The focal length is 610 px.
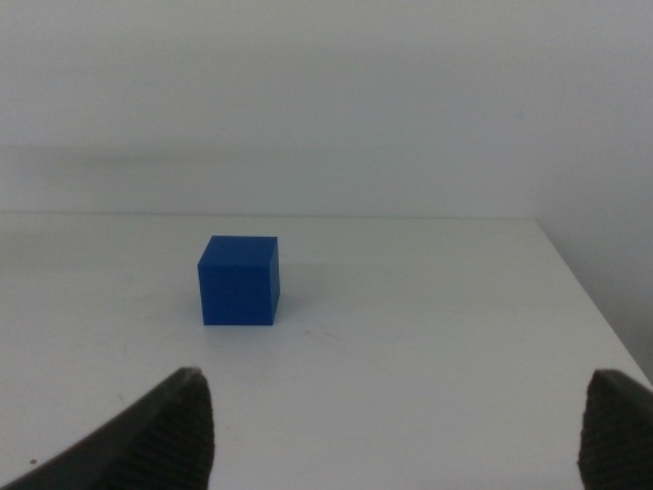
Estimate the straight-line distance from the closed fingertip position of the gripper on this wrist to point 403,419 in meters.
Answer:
0.27

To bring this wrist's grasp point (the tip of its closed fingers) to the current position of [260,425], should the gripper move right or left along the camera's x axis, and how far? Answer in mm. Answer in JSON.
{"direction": "left", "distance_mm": 54}

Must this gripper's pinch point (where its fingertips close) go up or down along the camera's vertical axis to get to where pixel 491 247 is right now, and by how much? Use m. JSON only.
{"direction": "up", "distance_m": 0.029}

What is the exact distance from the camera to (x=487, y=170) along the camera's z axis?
64.4cm

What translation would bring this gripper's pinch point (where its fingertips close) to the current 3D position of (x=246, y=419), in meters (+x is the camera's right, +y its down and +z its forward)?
(-0.063, 0.074, 0.259)

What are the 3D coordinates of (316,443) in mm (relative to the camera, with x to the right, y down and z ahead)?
(-6, 114, 357)

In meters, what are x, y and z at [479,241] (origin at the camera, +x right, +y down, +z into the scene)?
(0.155, -0.003, 0.616)

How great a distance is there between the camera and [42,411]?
0.39 metres

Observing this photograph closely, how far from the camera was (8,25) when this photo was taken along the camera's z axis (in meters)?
0.60

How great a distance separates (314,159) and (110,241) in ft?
0.71

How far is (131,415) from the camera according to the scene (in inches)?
3.74

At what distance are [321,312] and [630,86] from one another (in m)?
0.39

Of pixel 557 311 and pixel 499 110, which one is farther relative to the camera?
pixel 499 110

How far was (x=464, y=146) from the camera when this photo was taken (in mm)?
633

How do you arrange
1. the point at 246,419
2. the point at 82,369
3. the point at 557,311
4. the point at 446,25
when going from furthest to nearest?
1. the point at 446,25
2. the point at 557,311
3. the point at 82,369
4. the point at 246,419

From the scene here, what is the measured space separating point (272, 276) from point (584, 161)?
0.37 metres

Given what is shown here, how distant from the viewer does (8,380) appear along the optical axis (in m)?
0.42

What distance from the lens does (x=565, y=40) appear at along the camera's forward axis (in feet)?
1.91

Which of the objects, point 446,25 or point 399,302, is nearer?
point 399,302

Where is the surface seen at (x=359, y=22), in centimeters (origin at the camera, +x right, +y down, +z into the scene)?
(3.2, -21.1, 58.3)

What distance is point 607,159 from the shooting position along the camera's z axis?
24.97 inches

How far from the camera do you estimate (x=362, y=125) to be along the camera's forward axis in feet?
2.06

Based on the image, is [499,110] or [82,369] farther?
[499,110]

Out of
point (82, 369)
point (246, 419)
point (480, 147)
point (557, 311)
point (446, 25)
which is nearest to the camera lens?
point (246, 419)

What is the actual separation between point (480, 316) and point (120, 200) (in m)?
0.40

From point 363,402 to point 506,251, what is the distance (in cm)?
27.4

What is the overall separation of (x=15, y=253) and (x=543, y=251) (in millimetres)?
497
